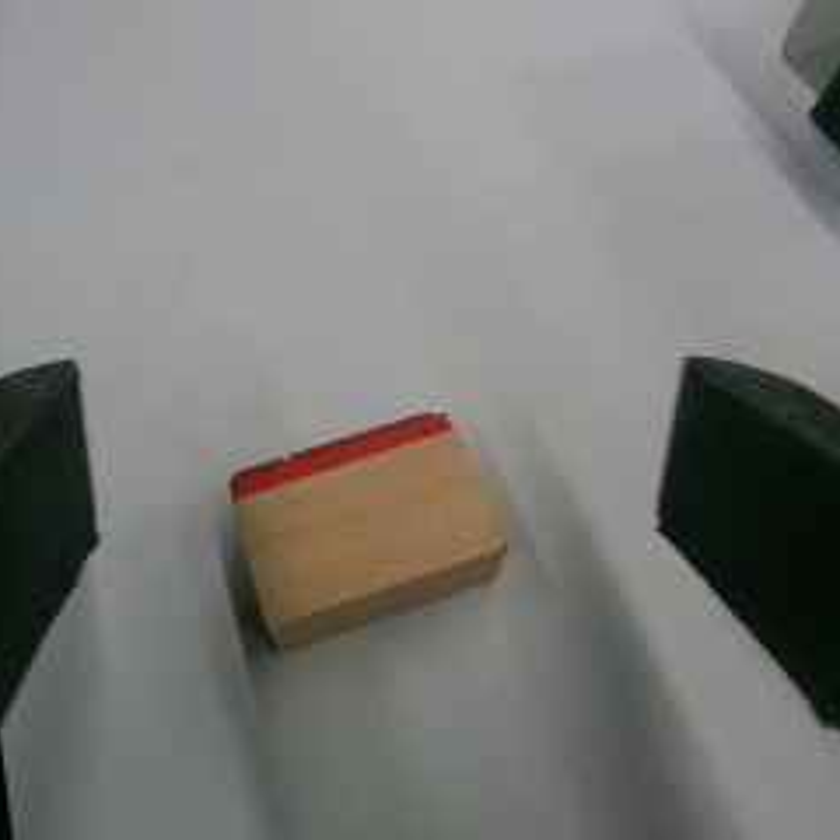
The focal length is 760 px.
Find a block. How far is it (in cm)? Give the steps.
Position in the image: (372, 533)
Edge pixels: (247, 566), (484, 490)
Size in pixels = √((484 − 247)² + (566 − 490)²) = 249 px
Actual size ≈ 3.5 cm
Distance = focal length × actual size ÷ size in pixels = 760 × 3.5 ÷ 249 = 10.7 cm
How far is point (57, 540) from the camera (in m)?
0.088
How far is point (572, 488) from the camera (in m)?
0.125
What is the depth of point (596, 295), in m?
0.143
